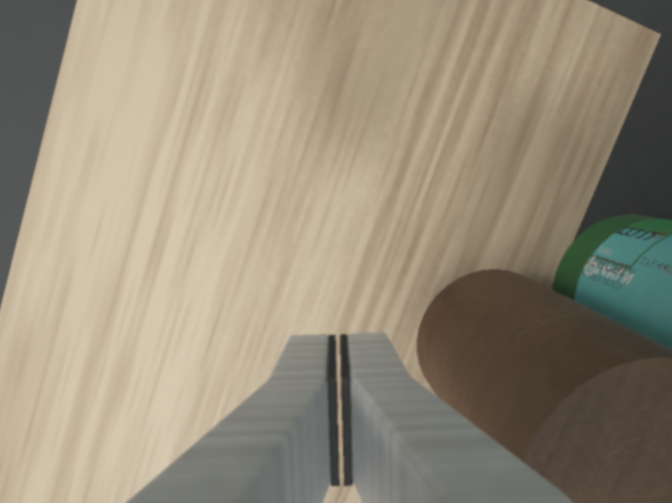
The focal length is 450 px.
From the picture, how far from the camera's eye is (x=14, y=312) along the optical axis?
0.17 metres

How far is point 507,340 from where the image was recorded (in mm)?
131

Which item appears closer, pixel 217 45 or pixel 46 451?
pixel 217 45

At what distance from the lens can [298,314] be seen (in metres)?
0.18

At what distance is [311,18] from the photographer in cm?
15.7

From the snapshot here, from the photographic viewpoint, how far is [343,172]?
0.17 meters

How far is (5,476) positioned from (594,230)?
25.2cm

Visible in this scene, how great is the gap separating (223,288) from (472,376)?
9.5 cm

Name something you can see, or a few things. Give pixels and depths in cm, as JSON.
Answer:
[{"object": "cylinder", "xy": [577, 397], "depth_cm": 10.2}]

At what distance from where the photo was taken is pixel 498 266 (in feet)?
0.60

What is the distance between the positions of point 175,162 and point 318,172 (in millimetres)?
51

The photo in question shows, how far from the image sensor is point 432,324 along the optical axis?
0.568 ft

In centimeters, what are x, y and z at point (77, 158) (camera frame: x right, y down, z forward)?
(-9.1, -3.3, 15.8)

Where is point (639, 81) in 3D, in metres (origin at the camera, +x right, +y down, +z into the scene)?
(0.120, -0.067, 0.174)

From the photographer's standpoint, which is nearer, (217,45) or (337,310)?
(217,45)

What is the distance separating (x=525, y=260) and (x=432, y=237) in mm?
41

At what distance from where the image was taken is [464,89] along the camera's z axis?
0.550 ft
